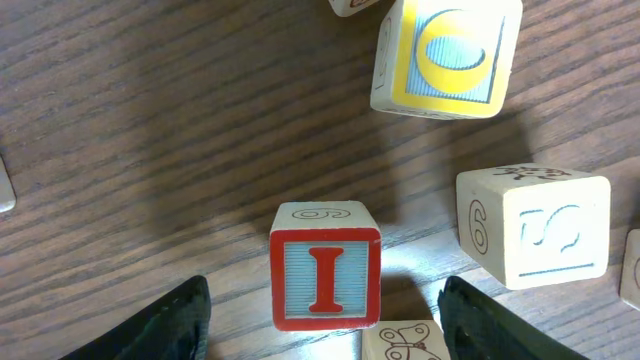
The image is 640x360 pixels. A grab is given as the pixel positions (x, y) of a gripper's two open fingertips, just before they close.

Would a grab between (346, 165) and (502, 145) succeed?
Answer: No

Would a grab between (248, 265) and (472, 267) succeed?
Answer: No

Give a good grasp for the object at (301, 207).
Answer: [[246, 249], [399, 244]]

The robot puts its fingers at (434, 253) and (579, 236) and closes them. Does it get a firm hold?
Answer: Yes

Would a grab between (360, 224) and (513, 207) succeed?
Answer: No

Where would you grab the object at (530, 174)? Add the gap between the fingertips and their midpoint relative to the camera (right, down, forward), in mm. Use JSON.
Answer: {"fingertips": [[487, 303], [583, 132]], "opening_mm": 67, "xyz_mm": [73, 14, 112]}

